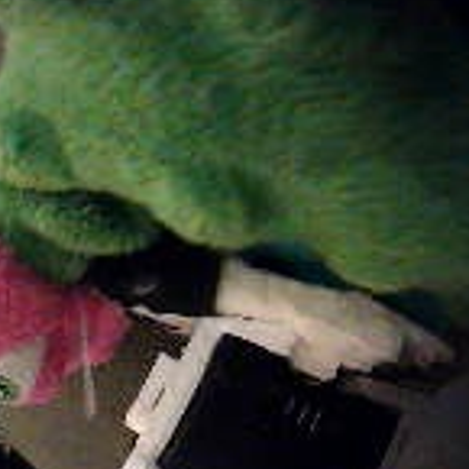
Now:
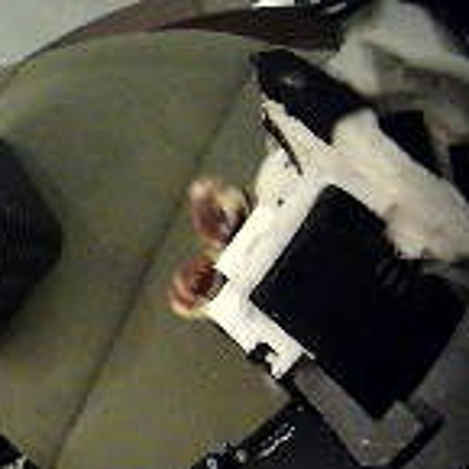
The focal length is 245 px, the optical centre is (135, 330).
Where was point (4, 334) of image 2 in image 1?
out of view
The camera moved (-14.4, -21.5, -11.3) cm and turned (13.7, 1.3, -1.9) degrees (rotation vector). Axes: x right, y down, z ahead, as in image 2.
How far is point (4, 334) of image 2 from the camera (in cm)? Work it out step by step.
Same point in image 1: out of view, so can't triangulate
Depth ≈ 35.1 cm
